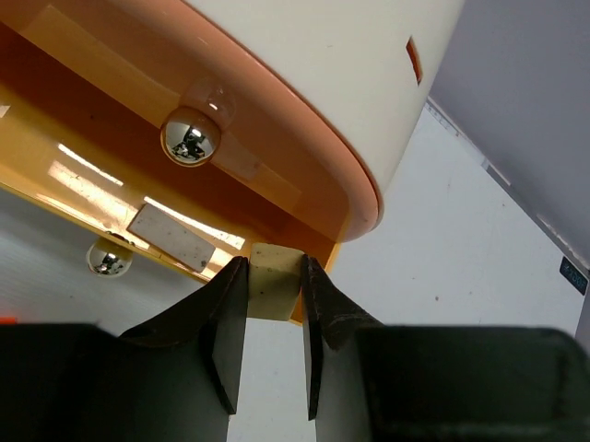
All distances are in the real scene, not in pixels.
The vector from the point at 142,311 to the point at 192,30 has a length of 286 mm.
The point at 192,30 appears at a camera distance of 99 mm.
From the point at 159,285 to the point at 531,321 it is 621 mm.
